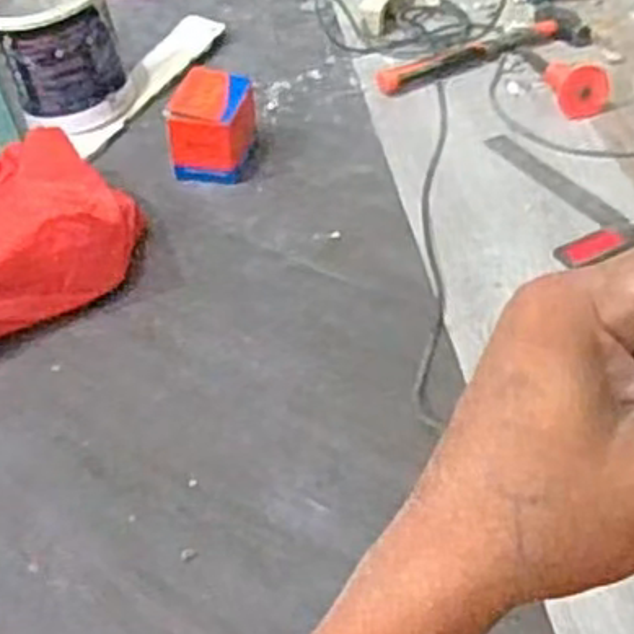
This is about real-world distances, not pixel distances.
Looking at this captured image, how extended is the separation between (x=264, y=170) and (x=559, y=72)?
0.453 meters

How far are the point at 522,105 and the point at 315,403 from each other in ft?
2.066

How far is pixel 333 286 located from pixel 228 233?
0.582ft

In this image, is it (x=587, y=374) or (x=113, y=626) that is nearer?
(x=587, y=374)

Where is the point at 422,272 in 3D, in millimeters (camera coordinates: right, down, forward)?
(126, -53, 1253)

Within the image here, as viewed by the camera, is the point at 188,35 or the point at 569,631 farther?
the point at 188,35

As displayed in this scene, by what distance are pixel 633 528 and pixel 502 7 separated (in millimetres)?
1541

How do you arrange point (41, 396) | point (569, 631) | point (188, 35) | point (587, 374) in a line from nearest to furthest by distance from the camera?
point (587, 374) < point (569, 631) < point (41, 396) < point (188, 35)

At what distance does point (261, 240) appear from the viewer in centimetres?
134.6

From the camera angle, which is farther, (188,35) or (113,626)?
(188,35)

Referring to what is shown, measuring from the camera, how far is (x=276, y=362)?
3.886 feet

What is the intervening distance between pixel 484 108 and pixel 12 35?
2.204ft

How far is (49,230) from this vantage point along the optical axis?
1.187m

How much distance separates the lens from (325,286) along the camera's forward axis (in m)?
1.270

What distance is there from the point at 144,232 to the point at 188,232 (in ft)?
0.242

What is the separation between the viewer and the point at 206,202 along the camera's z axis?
140.3 centimetres

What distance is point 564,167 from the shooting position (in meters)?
1.425

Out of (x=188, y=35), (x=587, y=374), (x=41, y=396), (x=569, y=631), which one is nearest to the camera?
(x=587, y=374)

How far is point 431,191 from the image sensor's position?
4.551 ft

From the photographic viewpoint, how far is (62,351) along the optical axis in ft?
3.937

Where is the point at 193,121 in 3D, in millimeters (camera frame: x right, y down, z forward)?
(-166, -262, 1396)

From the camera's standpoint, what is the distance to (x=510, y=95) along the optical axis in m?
1.533

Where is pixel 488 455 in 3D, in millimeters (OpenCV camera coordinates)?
(49, 39, 300)
